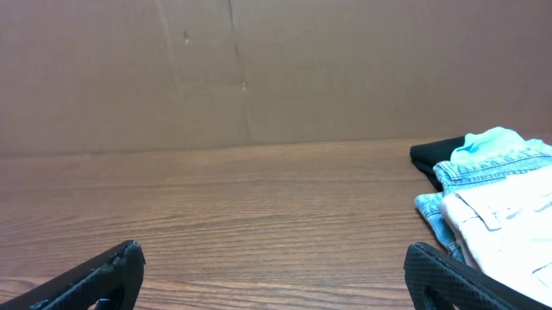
- In this wrist-cam shot, is the denim shorts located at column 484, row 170 on the left or the right side of the fingers?
[A] left
[B] right
- B
- How far ahead of the fingertips is the denim shorts, measured along the gripper's pointing direction?
[A] 0.779 m
[B] 0.143 m
[C] 0.443 m
[D] 0.252 m
- D
